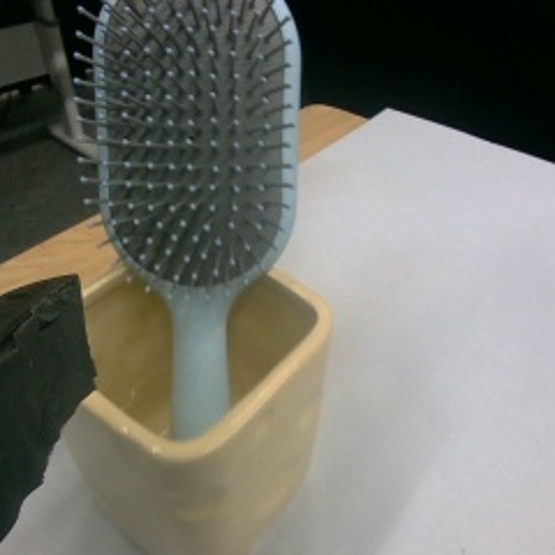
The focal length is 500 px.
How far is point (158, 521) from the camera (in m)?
0.170
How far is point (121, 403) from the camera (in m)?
0.220
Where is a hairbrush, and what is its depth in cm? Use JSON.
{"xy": [195, 61], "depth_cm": 15.5}
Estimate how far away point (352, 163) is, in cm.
48.1
